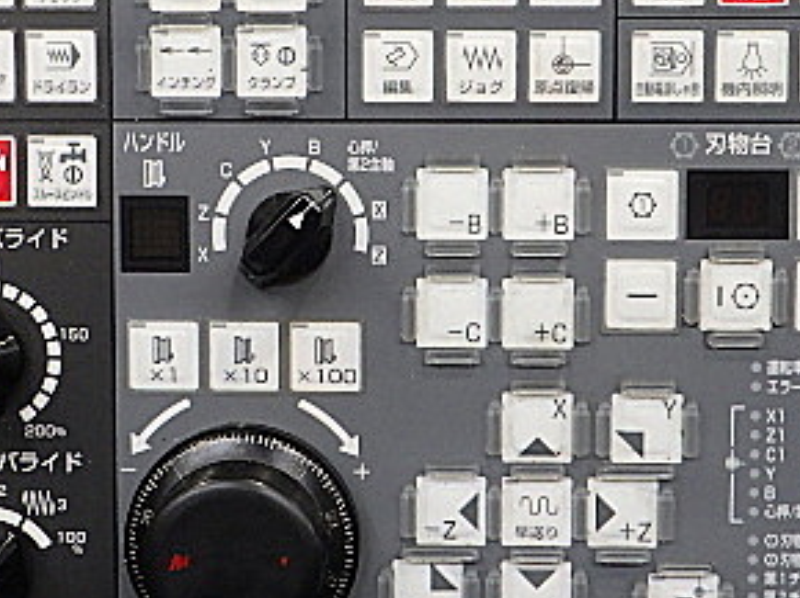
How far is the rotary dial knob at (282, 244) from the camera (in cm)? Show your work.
Edge pixels: (287, 190), (287, 286)
Actual size ≈ 2.5 cm
Size in pixels = 286 - 190 = 96 px
Focal length ≈ 1430 px
Depth = focal length * actual size / size in pixels = 1430 * 2.5 / 96 = 37.2 cm
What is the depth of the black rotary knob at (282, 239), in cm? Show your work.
Edge pixels: (287, 190), (287, 286)
Actual size ≈ 2.5 cm
Size in pixels = 286 - 190 = 96 px
Depth = focal length * actual size / size in pixels = 1430 * 2.5 / 96 = 37.2 cm
